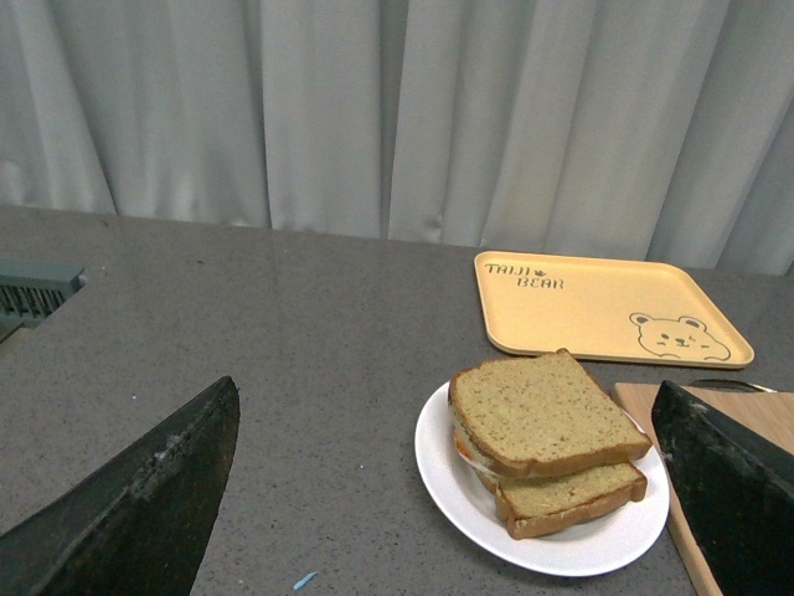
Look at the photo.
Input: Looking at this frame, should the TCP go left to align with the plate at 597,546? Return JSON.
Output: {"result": false}
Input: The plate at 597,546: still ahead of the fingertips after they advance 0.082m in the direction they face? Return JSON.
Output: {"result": true}
